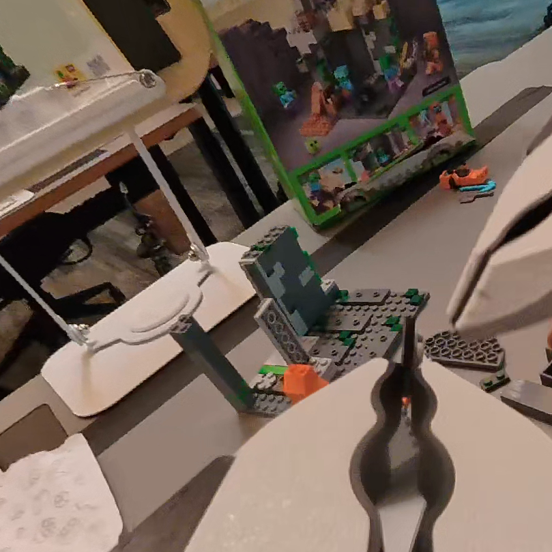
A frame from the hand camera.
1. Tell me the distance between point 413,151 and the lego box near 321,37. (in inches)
Close to 4.9 inches.
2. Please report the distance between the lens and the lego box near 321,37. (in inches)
The camera is 21.1 inches from the lego box near 321,37.
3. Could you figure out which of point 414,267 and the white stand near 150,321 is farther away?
That would be the white stand near 150,321.
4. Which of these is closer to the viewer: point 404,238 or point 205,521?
Looks like point 205,521.
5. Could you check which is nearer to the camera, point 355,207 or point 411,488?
The nearer one is point 411,488.
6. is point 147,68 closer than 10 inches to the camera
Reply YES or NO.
NO.
